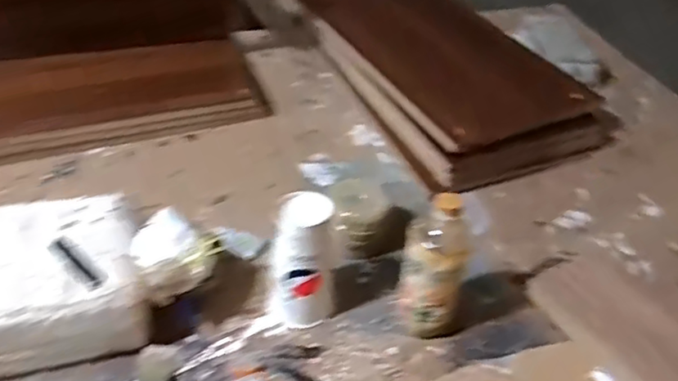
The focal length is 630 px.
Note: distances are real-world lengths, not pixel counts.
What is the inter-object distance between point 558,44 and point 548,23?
0.054m

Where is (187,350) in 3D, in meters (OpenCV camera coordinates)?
(-0.191, 0.202, 0.792)

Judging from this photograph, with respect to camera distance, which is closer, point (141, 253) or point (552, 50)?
point (141, 253)

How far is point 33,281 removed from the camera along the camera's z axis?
0.706m

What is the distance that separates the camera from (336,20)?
4.820 ft

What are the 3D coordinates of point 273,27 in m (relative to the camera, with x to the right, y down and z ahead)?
(-0.147, -0.368, 1.409)

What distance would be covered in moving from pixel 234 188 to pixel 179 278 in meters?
0.300

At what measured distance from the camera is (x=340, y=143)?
114.3cm

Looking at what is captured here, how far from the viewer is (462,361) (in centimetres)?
79.1

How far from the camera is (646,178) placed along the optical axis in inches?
43.15

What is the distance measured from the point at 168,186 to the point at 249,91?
12.06 inches

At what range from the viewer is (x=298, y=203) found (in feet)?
2.421

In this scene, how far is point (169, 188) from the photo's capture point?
3.294 ft

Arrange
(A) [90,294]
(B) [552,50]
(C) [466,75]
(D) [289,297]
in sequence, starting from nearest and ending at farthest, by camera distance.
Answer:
(A) [90,294] → (D) [289,297] → (C) [466,75] → (B) [552,50]

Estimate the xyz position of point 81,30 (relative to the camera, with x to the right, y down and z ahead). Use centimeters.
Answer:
(-54.7, -33.9, 132.5)

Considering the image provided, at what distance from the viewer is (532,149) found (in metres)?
1.130

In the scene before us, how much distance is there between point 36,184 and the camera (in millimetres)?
981

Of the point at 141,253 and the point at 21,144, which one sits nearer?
the point at 141,253

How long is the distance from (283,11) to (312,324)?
0.818 meters

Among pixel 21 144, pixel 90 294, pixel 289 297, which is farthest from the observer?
pixel 21 144

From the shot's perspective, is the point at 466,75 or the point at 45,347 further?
the point at 466,75

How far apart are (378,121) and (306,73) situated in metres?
0.228

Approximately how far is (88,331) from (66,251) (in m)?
0.104
